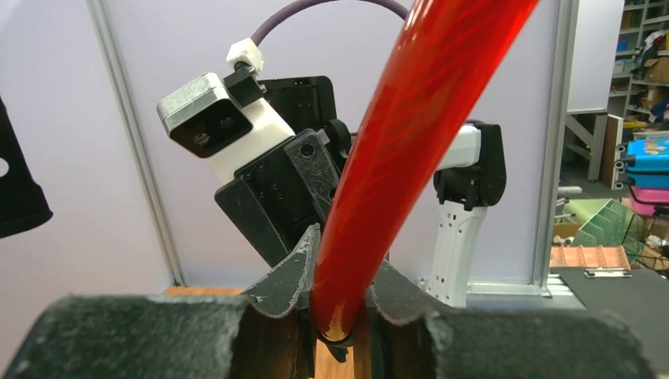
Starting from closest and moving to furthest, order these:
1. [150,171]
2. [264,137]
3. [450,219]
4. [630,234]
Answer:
[264,137] → [450,219] → [150,171] → [630,234]

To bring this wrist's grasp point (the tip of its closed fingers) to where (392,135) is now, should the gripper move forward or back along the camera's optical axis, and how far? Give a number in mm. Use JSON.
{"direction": "back", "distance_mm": 94}

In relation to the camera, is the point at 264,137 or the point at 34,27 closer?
the point at 264,137

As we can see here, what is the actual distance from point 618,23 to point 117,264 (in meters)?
4.15

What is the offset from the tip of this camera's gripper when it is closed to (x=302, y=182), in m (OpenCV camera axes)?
(-0.023, -0.024, 0.065)

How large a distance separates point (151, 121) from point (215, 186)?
23.5 cm

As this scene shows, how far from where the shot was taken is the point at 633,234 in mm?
1965

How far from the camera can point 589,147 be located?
11.463 ft

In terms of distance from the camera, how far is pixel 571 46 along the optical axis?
648mm

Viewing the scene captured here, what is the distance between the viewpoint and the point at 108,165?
0.83 meters

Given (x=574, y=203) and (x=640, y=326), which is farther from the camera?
(x=574, y=203)

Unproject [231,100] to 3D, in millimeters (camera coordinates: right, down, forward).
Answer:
(-61, -52, 191)

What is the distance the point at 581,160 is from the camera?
3.72 meters

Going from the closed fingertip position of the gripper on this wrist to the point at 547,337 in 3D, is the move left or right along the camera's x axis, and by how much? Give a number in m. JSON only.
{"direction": "right", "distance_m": 0.022}

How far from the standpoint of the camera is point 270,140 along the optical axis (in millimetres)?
223

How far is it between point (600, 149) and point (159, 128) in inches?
157.90

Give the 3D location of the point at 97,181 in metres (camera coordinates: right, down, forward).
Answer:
(-0.579, -0.028, 0.804)

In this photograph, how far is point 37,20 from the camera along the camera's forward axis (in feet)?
2.25

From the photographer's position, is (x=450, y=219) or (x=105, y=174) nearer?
(x=450, y=219)

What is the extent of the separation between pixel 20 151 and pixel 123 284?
60.2cm

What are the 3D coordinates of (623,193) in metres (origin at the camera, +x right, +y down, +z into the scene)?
(2.279, 0.002, 2.718)

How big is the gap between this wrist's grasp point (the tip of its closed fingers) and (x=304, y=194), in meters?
0.07

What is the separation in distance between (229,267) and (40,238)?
449 millimetres

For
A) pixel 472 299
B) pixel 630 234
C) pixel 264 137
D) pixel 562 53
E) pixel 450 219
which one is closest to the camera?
pixel 264 137

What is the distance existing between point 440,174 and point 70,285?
31.50 inches

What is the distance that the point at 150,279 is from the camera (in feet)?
3.12

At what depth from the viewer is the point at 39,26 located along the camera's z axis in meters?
0.69
